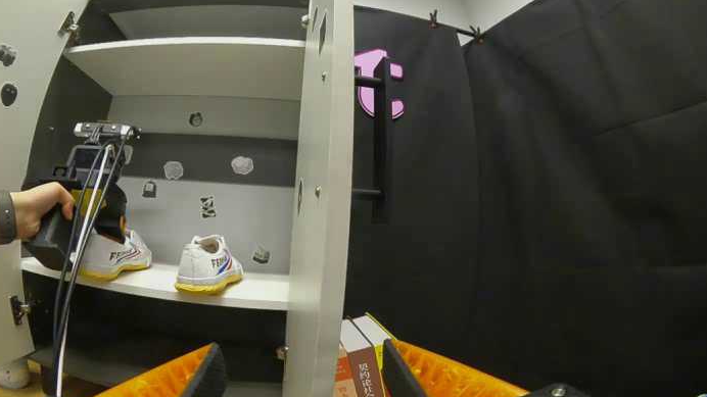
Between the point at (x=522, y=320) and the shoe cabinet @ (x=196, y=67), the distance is 109.2 centimetres.
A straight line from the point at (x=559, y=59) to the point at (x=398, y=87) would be 56.2 centimetres long.
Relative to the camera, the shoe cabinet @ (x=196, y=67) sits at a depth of 54.2 centimetres.
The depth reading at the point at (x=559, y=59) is 77.4 centimetres.
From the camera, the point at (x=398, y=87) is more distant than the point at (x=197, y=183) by 35.1 centimetres.
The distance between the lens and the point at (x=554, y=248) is 76.9 centimetres.
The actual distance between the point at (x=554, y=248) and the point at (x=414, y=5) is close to 174.5 centimetres.
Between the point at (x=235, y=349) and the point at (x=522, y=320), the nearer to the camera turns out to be the point at (x=235, y=349).
